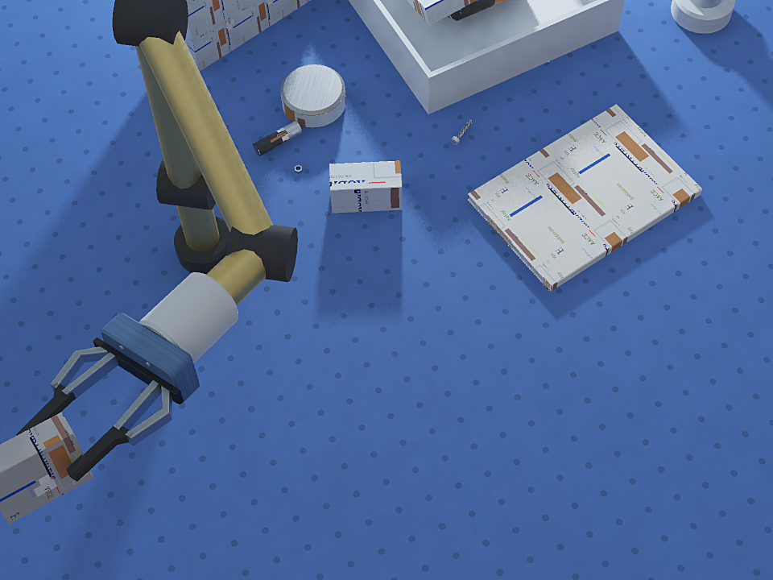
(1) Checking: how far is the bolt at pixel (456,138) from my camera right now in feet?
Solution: 5.5 ft
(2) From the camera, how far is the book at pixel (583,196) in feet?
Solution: 5.3 ft
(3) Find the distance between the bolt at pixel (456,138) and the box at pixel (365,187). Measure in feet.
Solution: 0.5 ft
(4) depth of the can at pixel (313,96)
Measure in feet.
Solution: 5.5 ft
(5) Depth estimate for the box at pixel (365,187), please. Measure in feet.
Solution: 5.2 ft
